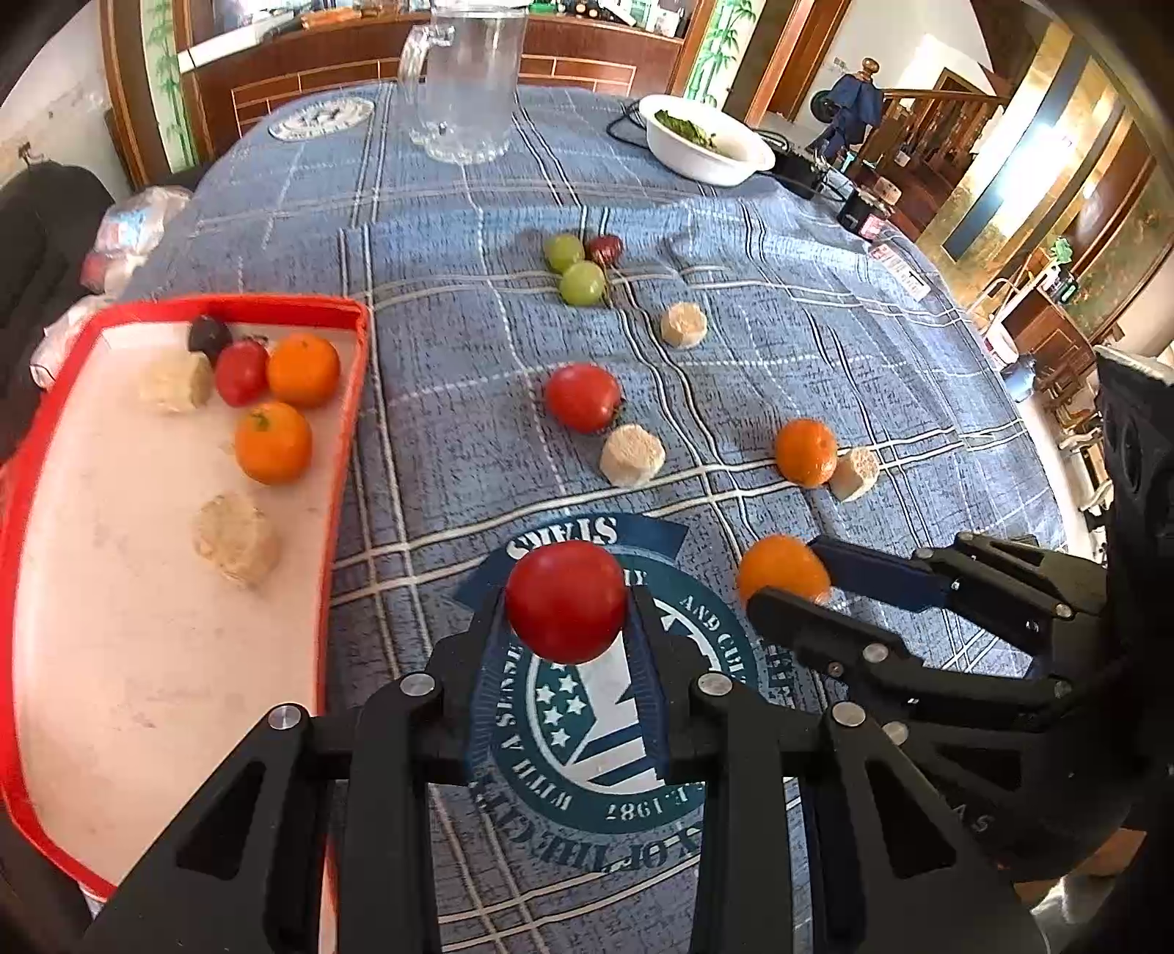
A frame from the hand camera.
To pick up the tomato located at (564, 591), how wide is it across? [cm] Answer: 3.0 centimeters, roughly.
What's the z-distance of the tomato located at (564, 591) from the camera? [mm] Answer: Estimated at 106 millimeters.
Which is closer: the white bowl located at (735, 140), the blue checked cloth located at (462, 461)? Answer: It looks like the blue checked cloth is nearer.
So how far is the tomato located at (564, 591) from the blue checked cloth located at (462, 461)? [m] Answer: About 0.105 meters.
